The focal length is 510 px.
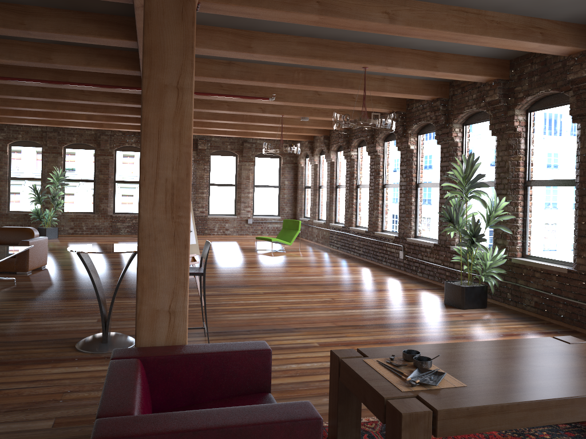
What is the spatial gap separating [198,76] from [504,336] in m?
5.21

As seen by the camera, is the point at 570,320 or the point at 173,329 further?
the point at 570,320

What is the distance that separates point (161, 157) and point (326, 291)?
524cm

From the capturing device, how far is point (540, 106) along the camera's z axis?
21.8ft

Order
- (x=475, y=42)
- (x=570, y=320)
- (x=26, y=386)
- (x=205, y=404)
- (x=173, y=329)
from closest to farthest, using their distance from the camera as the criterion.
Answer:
(x=205, y=404) < (x=173, y=329) < (x=26, y=386) < (x=475, y=42) < (x=570, y=320)

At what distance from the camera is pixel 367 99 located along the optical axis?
9557 mm

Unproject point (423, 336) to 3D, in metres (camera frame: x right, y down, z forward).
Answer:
(1.37, 1.49, 5.35)

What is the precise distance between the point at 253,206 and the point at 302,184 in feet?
5.89

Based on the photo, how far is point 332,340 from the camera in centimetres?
511

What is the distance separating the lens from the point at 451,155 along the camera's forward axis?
836 cm

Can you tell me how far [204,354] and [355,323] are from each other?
11.1ft

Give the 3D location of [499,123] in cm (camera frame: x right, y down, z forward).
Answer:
(290, -102, 711)

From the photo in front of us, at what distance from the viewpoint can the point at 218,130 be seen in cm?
1466

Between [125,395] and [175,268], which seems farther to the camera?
[175,268]

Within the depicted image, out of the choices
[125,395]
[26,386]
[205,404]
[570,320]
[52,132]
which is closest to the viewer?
[125,395]

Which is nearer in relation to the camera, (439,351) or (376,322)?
(439,351)

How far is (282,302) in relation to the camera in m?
6.84

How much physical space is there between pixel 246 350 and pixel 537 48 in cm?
465

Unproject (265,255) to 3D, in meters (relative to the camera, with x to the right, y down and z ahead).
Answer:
(-0.65, 1.40, 11.91)

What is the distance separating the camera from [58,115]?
12.2 metres

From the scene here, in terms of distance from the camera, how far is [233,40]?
5.93m

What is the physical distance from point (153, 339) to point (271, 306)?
3808 millimetres

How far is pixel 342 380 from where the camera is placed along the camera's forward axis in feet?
9.22
